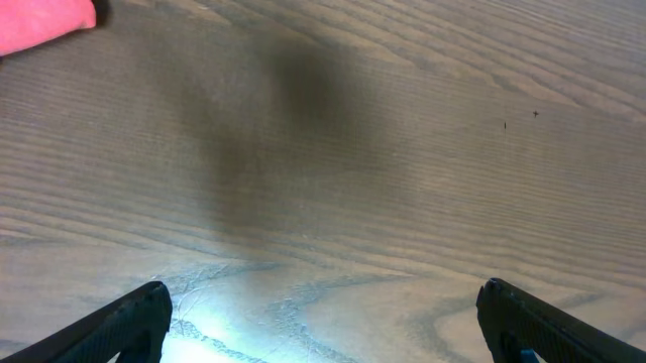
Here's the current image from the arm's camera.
Tell me the distance from the viewpoint to the spot at column 333, row 141. Use millimeters. No need to be exact. Format: JSON

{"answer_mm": 268}

From where the camera is, is the spot at column 431, row 111 the more distant one compared to the spot at column 35, row 228? Format: JSON

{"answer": true}

what is distance of the spot at column 465, row 74 to the camera
Use millimeters. No need to be exact. Format: JSON

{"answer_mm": 303}

How far into the scene is the spot at column 489, row 274, counting from the camera? Use millimeters. No need to be exact. Format: JSON

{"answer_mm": 280}

In the actual world, the spot at column 489, row 274 is how far from the spot at column 512, row 101? Use millimeters. No need to be exact. Format: JSON

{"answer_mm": 164}

The spot at column 596, row 141 is how far from the camera? Use millimeters. No need to be exact. Format: JSON

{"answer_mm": 325}

